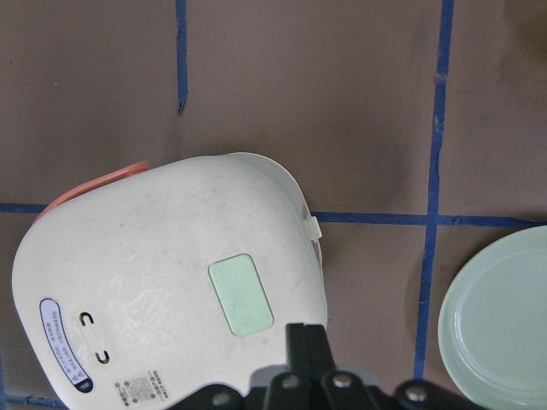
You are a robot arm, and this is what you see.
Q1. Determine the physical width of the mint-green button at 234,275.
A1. Side to side, the width of the mint-green button at 234,275 is about 2.6 centimeters.

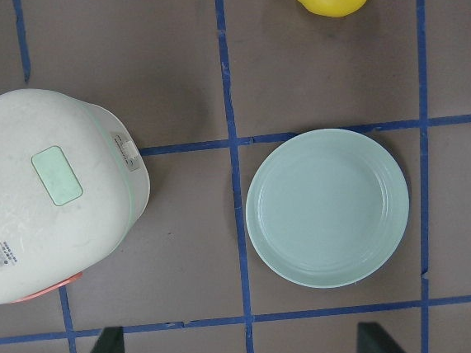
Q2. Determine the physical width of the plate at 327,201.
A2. Side to side, the width of the plate at 327,201 is about 20.3 centimeters.

